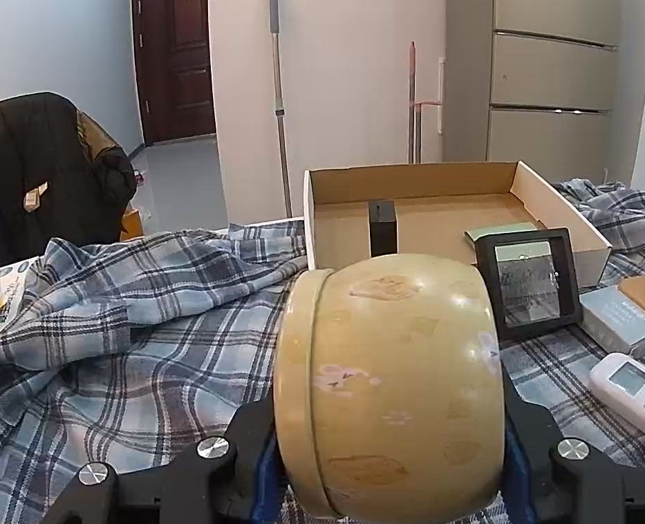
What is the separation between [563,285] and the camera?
0.867ft

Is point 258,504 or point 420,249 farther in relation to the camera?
point 420,249

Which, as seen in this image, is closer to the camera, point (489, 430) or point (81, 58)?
point (489, 430)

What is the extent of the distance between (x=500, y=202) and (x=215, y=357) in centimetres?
33.5

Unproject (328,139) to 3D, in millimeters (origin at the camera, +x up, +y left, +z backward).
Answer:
(495, -14, -1687)

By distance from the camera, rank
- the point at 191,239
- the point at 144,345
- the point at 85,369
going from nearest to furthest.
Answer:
the point at 85,369 < the point at 144,345 < the point at 191,239

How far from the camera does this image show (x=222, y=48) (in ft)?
4.85

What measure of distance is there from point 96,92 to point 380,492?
366.7 cm

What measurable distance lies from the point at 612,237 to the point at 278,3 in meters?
1.51

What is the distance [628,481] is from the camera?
5.8 cm

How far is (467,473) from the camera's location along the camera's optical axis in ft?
0.24

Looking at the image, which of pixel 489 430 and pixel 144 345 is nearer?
pixel 489 430

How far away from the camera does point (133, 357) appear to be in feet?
0.85

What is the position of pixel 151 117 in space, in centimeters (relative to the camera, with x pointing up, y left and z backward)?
(146.0, 181.2, -397.7)

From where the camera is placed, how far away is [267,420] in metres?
0.09

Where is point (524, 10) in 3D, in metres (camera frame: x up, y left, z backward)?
(0.792, -0.595, -1.041)

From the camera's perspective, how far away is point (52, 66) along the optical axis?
216.6cm

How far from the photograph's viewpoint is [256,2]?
4.602 ft

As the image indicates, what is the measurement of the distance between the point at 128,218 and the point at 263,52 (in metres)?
1.16

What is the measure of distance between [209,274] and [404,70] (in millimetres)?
1508

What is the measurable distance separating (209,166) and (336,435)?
331.5cm

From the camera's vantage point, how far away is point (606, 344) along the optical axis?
0.23 metres

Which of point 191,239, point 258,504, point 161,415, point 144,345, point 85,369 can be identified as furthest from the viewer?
point 191,239
